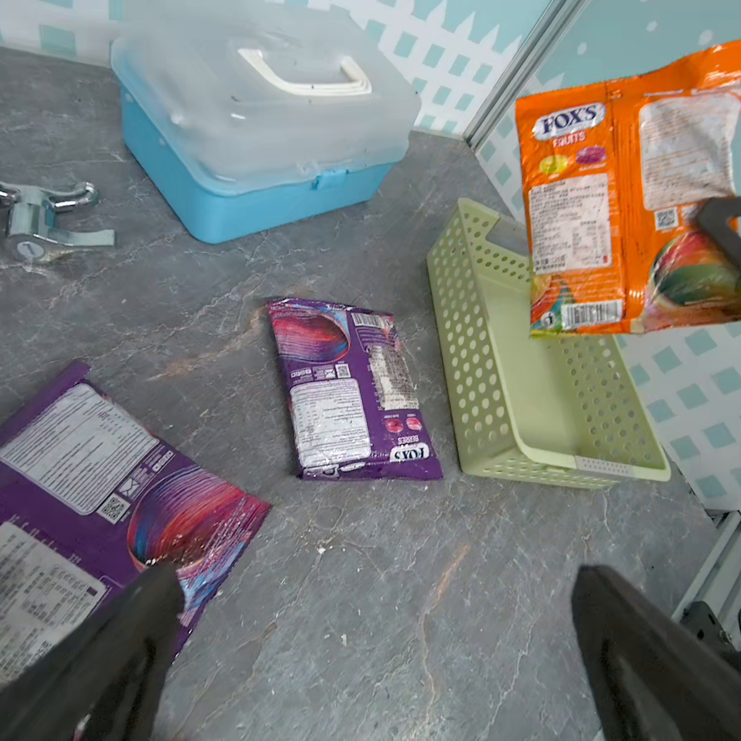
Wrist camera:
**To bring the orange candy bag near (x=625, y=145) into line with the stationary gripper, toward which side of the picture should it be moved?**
left

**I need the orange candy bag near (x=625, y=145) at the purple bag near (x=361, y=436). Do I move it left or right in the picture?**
left

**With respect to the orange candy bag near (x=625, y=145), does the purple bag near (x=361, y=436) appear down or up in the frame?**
down

